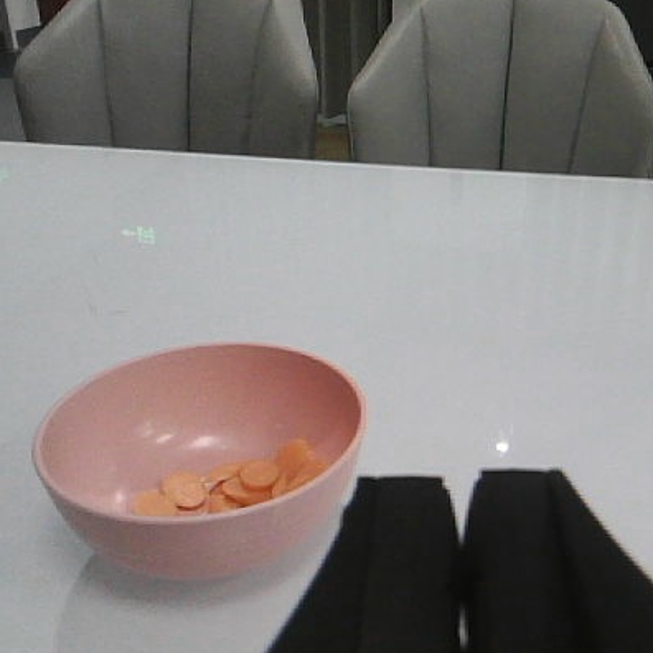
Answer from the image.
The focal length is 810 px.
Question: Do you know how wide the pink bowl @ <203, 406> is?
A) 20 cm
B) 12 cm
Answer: B) 12 cm

